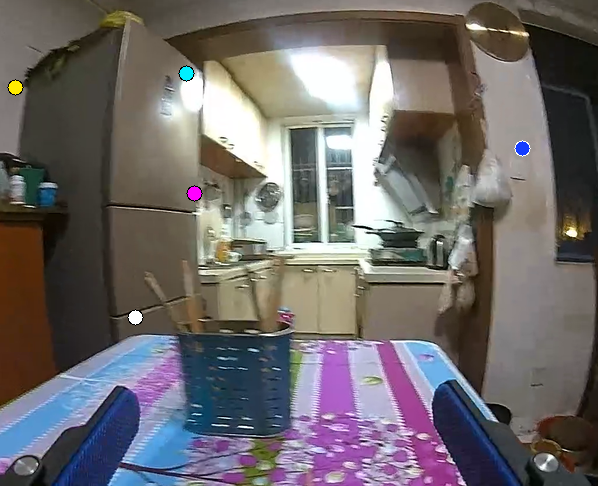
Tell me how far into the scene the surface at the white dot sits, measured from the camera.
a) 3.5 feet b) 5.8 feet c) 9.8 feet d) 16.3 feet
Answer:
a)
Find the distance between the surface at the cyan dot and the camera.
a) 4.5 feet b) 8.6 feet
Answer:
a)
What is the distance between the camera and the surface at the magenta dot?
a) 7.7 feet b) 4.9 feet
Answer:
b)
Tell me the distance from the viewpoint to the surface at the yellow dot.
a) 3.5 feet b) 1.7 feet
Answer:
a)
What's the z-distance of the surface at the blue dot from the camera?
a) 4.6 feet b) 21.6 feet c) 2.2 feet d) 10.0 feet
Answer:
a)
